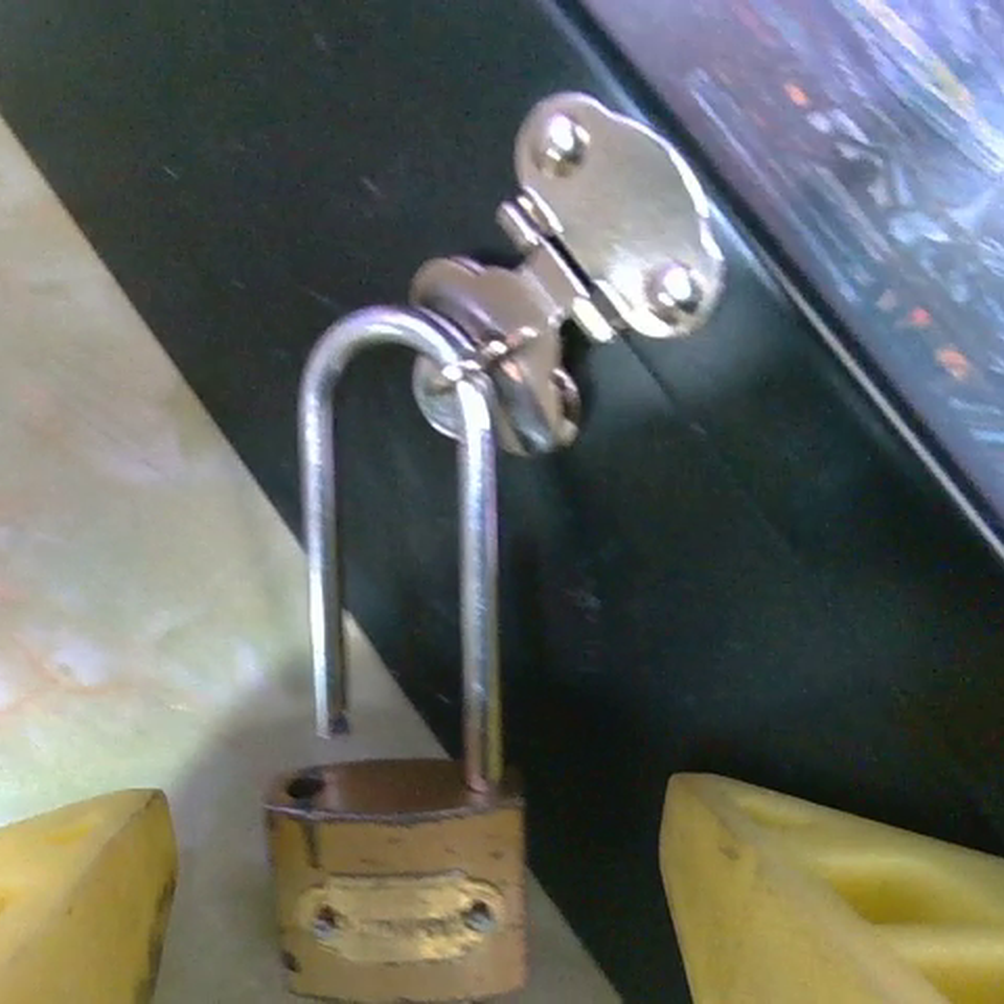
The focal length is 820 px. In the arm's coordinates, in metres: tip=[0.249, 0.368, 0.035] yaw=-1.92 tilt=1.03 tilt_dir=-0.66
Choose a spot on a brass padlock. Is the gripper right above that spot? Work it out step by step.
Brass padlock: pixel (398, 890)
Spot straight below the gripper: (418, 822)
Gap right in the image ≈ -0.004 m
Gap up in the image ≈ -0.008 m
Image right, in the arm's axes = (cos(yaw), sin(yaw)) = (cos(-1.92), sin(-1.92)) = (-0.342, -0.940)
Image up, in the arm's axes = (-sin(yaw), cos(yaw)) = (0.940, -0.342)
Move = gap right × image right + gap up × image up = -0.004 × (-0.342, -0.940) + (-0.008) × (0.940, -0.342) = (-0.006, 0.006) m
Goal = tip + move = (0.249, 0.368) + (-0.006, 0.006) = (0.243, 0.374) m
Length of the move = √((-0.006)² + 0.006²) = 0.008 m
Lined up (within 0.02 m)? 0.008 < 0.02, so yes
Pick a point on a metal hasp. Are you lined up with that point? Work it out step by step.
Metal hasp: pixel (597, 222)
Spot straight below the gripper: (418, 822)
Gap right in the image ≈ -0.003 m
Gap up in the image ≈ 0.048 m
Image right, in the arm's axes = (cos(yaw), sin(yaw)) = (cos(-1.92), sin(-1.92)) = (-0.342, -0.940)
Image up, in the arm's axes = (-sin(yaw), cos(yaw)) = (0.940, -0.342)
Move = gap right × image right + gap up × image up = -0.003 × (-0.342, -0.940) + 0.048 × (0.940, -0.342) = (0.046, -0.014) m
Goal = tip + move = (0.249, 0.368) + (0.046, -0.014) = (0.295, 0.354) m
Length of the move = √(0.046² + (-0.014)²) = 0.048 m
Lined up (within 0.02 m)? 0.048 ≥ 0.02, so no
